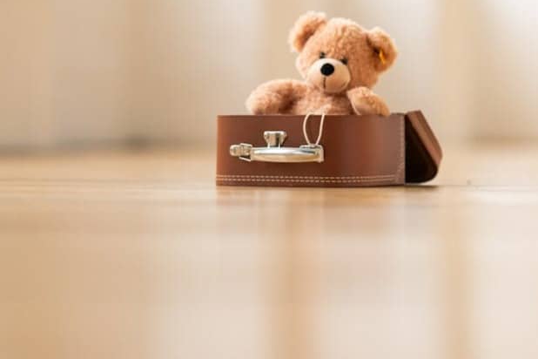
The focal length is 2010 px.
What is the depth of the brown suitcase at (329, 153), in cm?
191.1
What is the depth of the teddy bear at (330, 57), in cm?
201.6
